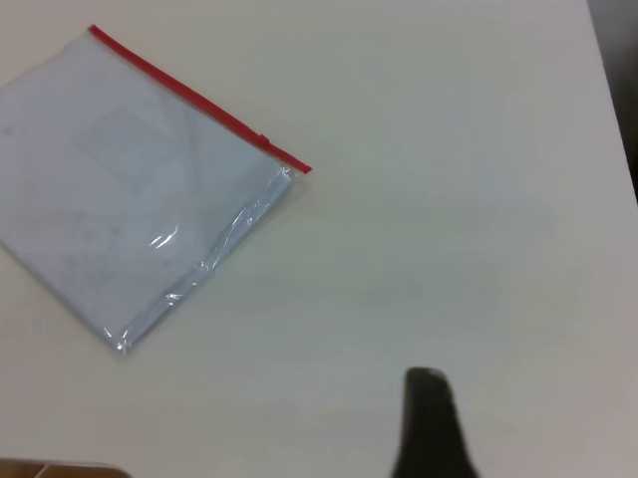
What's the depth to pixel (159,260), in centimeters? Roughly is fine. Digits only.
52
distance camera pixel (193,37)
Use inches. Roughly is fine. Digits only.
26
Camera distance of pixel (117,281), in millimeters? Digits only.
515
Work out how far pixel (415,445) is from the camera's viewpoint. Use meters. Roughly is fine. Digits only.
0.09
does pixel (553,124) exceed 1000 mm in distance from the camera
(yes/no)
no
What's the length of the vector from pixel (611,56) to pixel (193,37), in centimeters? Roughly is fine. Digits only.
54
